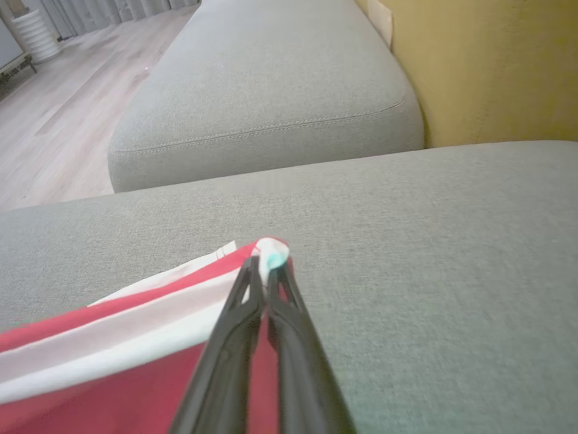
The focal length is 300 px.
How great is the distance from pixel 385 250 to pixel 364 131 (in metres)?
0.294

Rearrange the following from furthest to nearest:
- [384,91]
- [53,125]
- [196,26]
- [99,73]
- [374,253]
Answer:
[99,73]
[53,125]
[196,26]
[384,91]
[374,253]

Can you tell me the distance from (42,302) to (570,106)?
1.980 ft

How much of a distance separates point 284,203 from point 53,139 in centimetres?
166.0

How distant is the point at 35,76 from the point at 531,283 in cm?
331.6

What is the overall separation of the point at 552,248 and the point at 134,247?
332 millimetres

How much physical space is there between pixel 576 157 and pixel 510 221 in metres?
0.142

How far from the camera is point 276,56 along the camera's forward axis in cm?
59.5

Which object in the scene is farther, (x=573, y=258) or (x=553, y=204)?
(x=553, y=204)

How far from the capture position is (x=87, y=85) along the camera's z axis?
1.874 m

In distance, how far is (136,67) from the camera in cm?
195.1

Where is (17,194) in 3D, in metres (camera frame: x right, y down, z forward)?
(-1.115, -0.098, 1.105)

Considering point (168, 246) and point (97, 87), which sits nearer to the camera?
point (168, 246)

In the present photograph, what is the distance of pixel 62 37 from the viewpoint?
318.9cm

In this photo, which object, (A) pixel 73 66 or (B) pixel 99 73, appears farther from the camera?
(A) pixel 73 66

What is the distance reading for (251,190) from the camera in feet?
1.021

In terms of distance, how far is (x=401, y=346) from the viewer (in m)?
0.178

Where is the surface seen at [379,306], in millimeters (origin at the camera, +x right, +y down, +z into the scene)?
(59, 59, 197)

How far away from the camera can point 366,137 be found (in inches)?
18.86

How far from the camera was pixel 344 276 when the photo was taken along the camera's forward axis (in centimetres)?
21.5

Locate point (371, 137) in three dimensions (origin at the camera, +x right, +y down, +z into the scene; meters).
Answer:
(0.126, -0.121, 0.480)

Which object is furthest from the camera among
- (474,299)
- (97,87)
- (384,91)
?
(97,87)

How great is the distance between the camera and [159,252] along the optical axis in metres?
0.252
